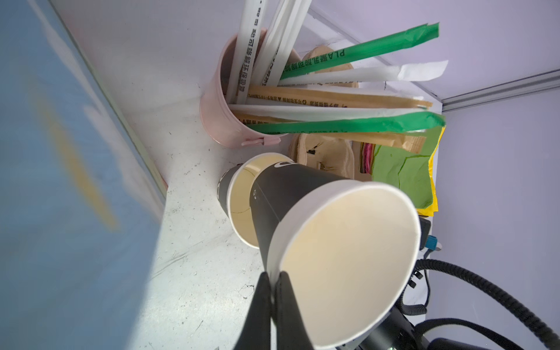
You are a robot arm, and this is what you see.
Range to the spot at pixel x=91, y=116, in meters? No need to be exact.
Maybe 0.21 m.
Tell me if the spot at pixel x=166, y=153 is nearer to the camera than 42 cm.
yes
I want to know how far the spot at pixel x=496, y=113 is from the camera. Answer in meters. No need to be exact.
Close to 0.53 m.
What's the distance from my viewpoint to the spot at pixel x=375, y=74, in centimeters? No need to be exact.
That's 16 cm.
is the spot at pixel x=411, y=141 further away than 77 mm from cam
yes
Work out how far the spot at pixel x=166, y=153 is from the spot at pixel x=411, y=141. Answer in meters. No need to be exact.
Roughly 0.26 m in a straight line.
